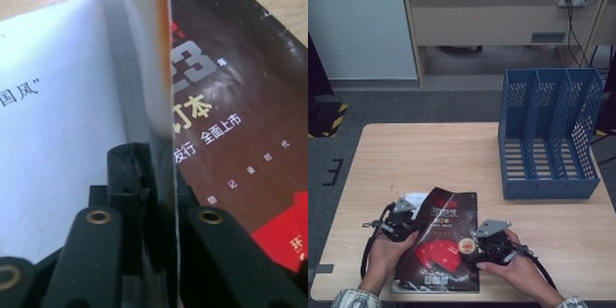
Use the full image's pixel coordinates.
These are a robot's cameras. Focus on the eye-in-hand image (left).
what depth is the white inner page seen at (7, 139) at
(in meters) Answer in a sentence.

Relative to the camera, the white inner page seen at (7, 139) sits at a depth of 0.119 m.

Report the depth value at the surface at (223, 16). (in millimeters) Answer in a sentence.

Seen from the camera, the surface at (223, 16) lies at a depth of 181 mm.

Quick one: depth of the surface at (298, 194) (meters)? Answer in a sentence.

Measured from the camera, the surface at (298, 194) is 0.141 m away.

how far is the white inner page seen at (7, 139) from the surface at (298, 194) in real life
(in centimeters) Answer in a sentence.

The actual distance between the surface at (298, 194) and the white inner page seen at (7, 139) is close to 12.9 cm.

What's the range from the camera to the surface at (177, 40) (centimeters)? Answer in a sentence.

In camera coordinates, the surface at (177, 40) has a depth of 16.2 cm.

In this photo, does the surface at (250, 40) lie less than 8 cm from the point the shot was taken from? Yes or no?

No.

